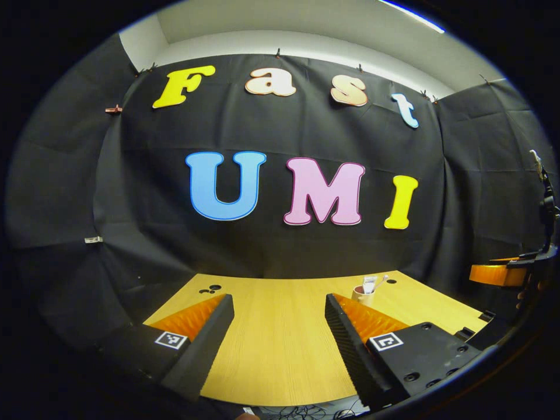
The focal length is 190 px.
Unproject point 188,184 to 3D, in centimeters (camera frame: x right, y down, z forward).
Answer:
(-33.0, -10.8, 61.4)

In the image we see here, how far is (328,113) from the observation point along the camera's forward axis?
619 mm

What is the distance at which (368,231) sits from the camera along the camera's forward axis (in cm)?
71.2

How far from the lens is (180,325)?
0.080 meters

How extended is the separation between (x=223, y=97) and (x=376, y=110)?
0.644m

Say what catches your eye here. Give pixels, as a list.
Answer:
- bench [282, 362]

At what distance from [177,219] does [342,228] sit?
0.644m

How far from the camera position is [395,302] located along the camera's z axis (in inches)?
21.05

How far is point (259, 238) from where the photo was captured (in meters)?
0.683

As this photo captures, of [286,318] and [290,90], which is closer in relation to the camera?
[286,318]

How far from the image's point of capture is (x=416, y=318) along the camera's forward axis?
15.58 inches

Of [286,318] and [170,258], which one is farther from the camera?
[170,258]

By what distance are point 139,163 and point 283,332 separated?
0.837 metres

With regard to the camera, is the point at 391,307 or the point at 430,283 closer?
the point at 391,307

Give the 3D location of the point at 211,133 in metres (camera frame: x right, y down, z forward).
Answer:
(-0.246, -0.313, 0.587)

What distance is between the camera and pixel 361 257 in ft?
2.401

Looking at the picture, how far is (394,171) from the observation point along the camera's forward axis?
0.686 metres

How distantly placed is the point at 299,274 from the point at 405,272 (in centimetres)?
55.6
